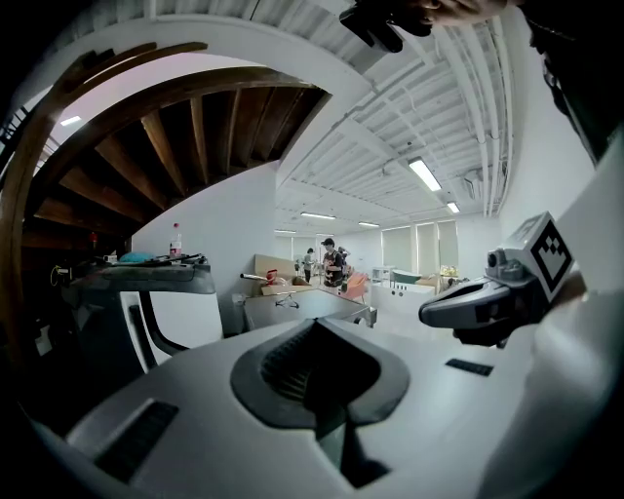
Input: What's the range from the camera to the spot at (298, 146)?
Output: That's 1.538 m.
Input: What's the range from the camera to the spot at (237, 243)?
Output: That's 1.748 m.
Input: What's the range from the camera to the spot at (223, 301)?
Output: That's 1.621 m.
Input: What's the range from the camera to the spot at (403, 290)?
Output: That's 2.994 m.
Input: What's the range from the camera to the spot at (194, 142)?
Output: That's 0.755 m.
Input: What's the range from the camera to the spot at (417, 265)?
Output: That's 5.259 m.
